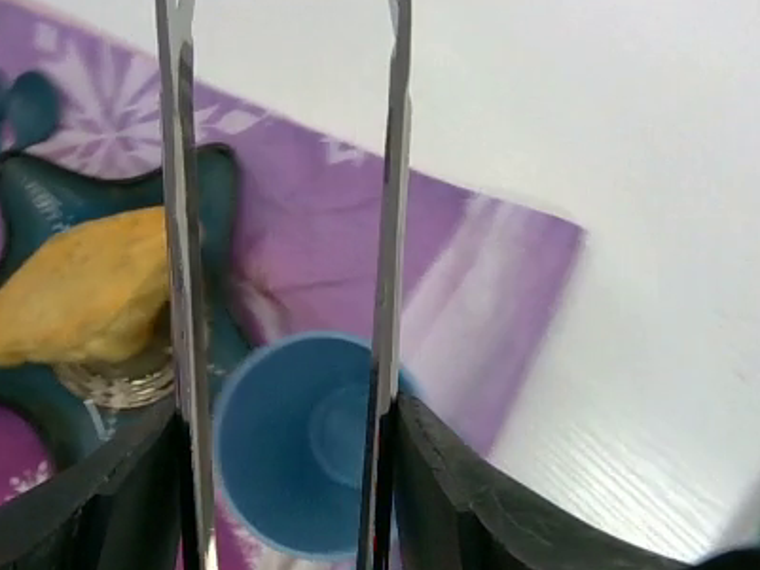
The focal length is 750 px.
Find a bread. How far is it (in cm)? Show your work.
Pixel: (82, 300)
Edges: (57, 236), (65, 362)
Size in pixels = sqrt((65 - 57)**2 + (362 - 236)**2) = 126 px
Physical size ~ 6.8 cm
Distance from the camera = focal length * physical size / size in pixels = 750 * 6.8 / 126 = 40.5 cm
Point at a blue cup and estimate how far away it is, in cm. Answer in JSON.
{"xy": [289, 421], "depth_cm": 36.8}
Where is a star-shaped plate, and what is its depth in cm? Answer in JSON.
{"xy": [44, 199], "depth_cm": 42.6}
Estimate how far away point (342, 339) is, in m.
0.289
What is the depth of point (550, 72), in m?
0.410
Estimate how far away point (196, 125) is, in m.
0.436
